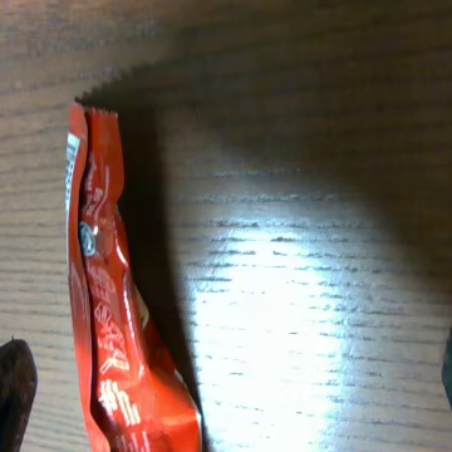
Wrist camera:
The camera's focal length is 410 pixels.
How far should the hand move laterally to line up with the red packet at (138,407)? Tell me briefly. Probably 0.025 metres left.
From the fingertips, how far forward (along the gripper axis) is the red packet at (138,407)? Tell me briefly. Something like 0.007 metres.
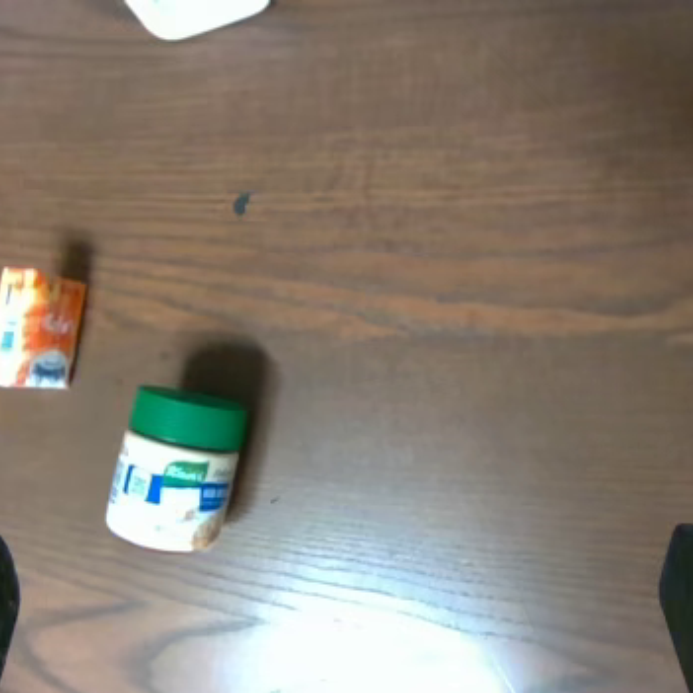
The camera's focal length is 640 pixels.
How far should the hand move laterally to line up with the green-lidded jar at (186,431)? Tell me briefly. Probably 0.078 metres left.
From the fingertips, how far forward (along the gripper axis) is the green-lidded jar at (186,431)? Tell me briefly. Something like 0.227 metres.
